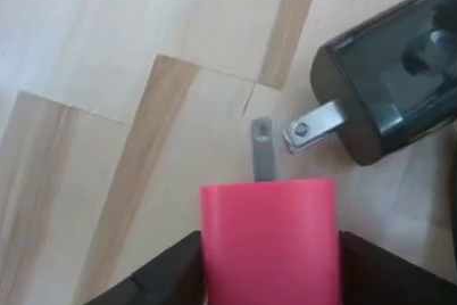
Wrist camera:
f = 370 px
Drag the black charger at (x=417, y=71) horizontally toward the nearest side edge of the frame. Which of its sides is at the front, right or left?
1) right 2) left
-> 1
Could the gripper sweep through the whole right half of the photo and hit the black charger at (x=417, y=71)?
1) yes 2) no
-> 1
